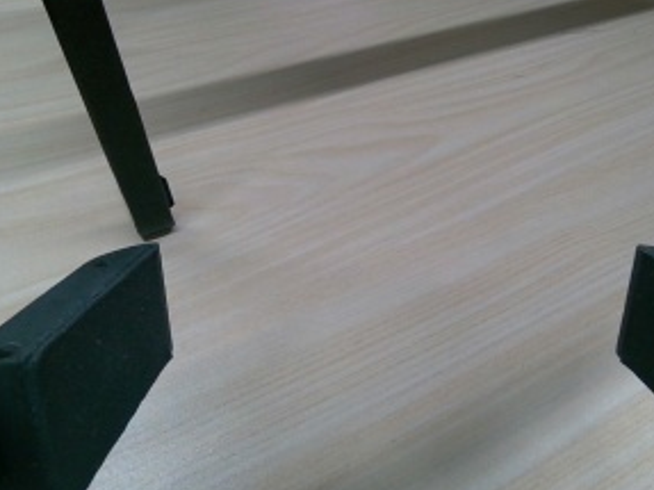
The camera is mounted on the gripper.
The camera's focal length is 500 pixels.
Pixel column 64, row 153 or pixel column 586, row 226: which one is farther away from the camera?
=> pixel column 64, row 153
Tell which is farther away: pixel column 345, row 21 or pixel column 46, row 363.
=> pixel column 345, row 21
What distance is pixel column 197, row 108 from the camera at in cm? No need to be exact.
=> around 23 centimeters
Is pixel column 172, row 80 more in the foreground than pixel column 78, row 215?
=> nope
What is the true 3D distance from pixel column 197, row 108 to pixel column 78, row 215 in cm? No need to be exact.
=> around 8 centimeters
